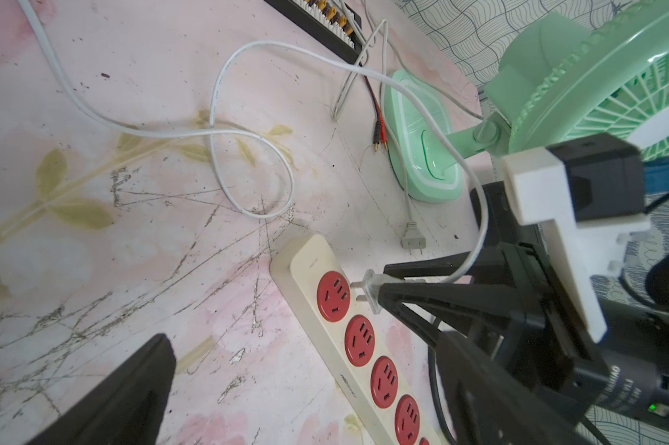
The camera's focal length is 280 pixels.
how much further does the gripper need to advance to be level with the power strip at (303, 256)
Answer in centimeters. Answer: 11.1 centimeters
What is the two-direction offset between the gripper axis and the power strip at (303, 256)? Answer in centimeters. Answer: Left: 0.3 centimeters / down: 5.4 centimeters
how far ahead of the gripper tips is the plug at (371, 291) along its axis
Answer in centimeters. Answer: 9.1 centimeters
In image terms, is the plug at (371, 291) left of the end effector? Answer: No
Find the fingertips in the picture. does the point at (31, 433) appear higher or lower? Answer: Lower
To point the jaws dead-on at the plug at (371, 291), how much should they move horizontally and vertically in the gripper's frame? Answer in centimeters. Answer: Right: 4.8 centimeters / down: 6.8 centimeters
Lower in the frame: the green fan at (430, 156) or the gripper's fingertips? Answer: The gripper's fingertips
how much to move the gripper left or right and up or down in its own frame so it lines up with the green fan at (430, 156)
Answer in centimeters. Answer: Right: 18.7 centimeters / down: 5.7 centimeters
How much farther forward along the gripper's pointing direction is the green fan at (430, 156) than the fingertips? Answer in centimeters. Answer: 33.3 centimeters
